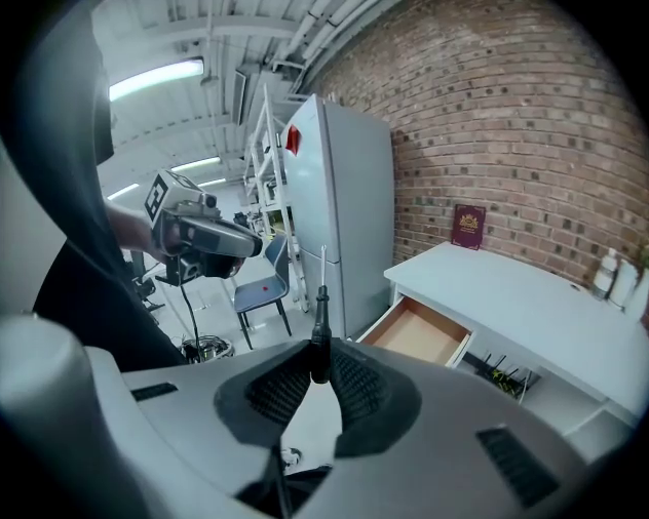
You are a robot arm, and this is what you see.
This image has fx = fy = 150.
Question: For my depth test, please say which of point 256,162 and point 391,226 is the farther object.
Answer: point 256,162

Question: Depth order question: does point 261,122 come after point 210,275 going away from the camera?
Answer: yes

Question: Need depth of point 441,197 from the camera. Answer in cm.
Answer: about 74.6 centimetres

Question: Depth estimate for point 301,297, please. Answer in cm.
Answer: about 141.9 centimetres

Question: Please tell me the depth of point 330,257 as seen from the camera. Answer in cm.
Answer: about 84.0 centimetres

Question: Work out how far point 441,197 is from point 261,122. Answer in cm.
Answer: about 154.3 centimetres

